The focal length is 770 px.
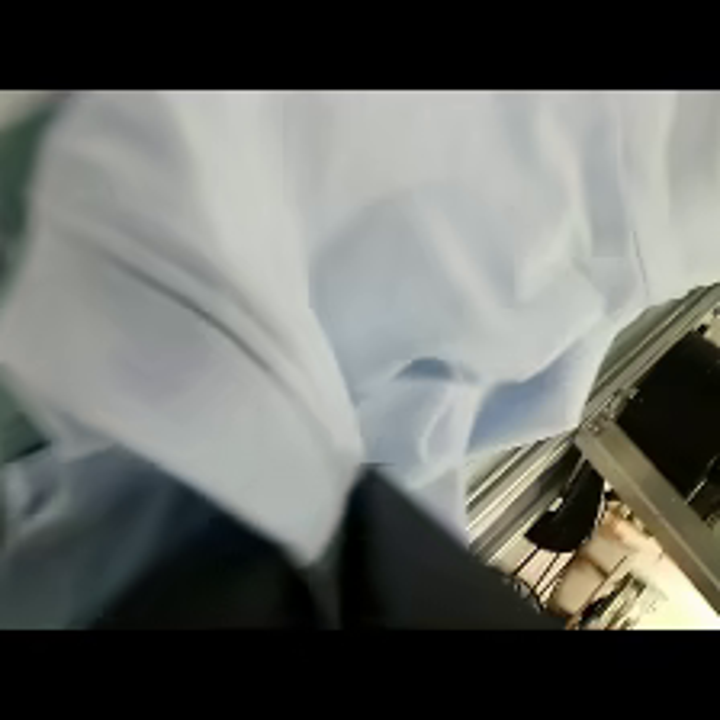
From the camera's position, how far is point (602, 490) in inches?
23.62

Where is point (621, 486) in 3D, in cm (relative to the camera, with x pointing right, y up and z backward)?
(18.5, -7.4, -49.7)

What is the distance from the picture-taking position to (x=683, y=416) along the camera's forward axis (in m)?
0.55

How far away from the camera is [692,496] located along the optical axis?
0.52m

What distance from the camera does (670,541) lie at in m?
0.47

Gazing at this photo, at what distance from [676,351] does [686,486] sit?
10.6 cm

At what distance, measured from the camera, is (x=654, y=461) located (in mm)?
534

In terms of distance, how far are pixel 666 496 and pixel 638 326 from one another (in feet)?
0.40

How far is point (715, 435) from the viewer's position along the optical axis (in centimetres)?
53.7

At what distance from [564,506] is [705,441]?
0.406 ft

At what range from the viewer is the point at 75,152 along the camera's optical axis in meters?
0.13

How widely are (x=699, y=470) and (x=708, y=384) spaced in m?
0.07

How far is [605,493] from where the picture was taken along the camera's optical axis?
1.984 feet

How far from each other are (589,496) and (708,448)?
4.06 inches

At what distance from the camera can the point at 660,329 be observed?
0.57 metres

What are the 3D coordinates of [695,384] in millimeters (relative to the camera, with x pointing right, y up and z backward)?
(261, -8, -557)

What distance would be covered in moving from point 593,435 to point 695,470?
79 mm

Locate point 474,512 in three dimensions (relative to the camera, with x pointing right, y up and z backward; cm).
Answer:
(8.7, -8.8, -48.6)
